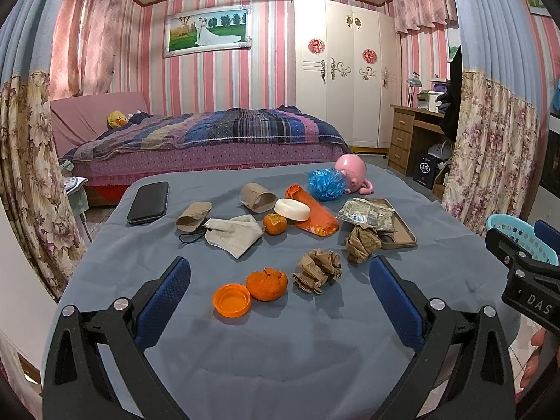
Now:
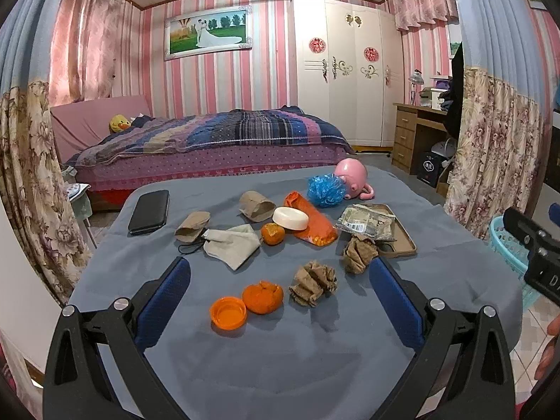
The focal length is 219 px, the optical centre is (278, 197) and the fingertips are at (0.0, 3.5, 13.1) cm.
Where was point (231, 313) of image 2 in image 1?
[234, 301]
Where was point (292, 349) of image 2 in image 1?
[298, 336]
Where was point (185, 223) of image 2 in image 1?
[186, 213]
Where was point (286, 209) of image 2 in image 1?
[288, 201]
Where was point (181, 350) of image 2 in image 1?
[183, 340]
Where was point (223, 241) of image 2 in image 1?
[225, 230]
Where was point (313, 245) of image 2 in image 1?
[315, 235]
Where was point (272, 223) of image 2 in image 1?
[274, 213]
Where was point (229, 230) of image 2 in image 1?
[231, 219]
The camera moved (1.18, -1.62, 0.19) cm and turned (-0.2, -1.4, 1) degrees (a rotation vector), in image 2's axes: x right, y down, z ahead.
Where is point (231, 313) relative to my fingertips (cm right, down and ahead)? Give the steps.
Same point in image 1: (234, 301)
Lens distortion: too large to triangulate
Depth by eye: about 21.4 cm
Right of the camera: about -5.2 cm
Down from the camera: about 12.9 cm
Offset = (right, down, depth) - fingertips = (-5.2, 12.9, 21.4) - (0.0, 3.5, 13.1) = (-5.2, 9.4, 8.3) cm
Between the fingers? no
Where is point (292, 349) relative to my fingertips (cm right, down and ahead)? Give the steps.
Same point in image 1: (298, 336)
Lens distortion: noticeable, but triangulation still works here
With the camera's turn undone = (298, 336) rotated by (0.2, 1.4, -1) degrees = (306, 335)
Shift in x = 306 - 292 = 14 px
Pixels from centre = 306 - 278 = 28 px
Depth = (focal length * move right - pixels from centre * move ahead) / shift = (219 * 1.18 - 28 * 0.19) / 14 = (258.42 - 5.32) / 14 = 253.1 / 14 = 18.1 cm
Right of the camera: about 1.4 cm
Down from the camera: about 15.2 cm
Offset = (right, down, depth) - fingertips = (1.4, 15.2, 18.1) - (0.0, 3.5, 13.1) = (1.4, 11.7, 5.0) cm
Between the fingers? no
